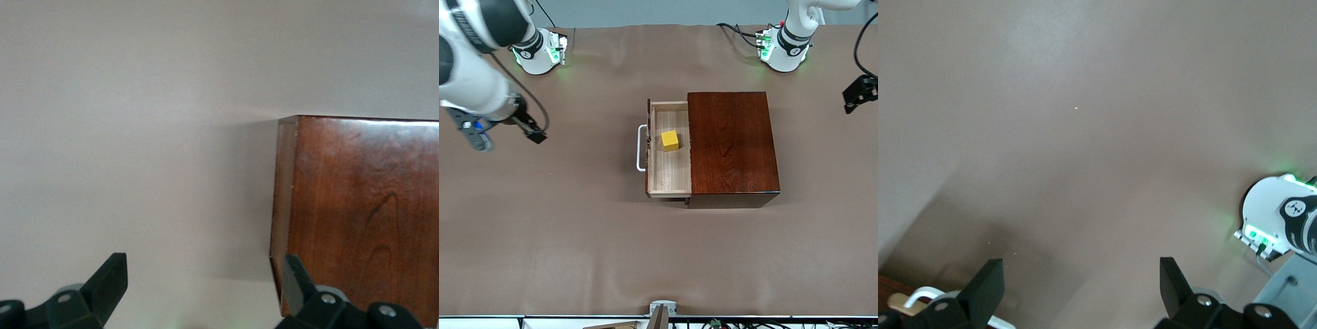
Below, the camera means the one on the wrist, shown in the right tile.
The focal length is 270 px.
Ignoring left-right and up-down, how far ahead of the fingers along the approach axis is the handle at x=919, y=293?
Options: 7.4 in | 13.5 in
7.4 in
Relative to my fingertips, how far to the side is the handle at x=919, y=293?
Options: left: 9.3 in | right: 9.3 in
left: 9.3 in
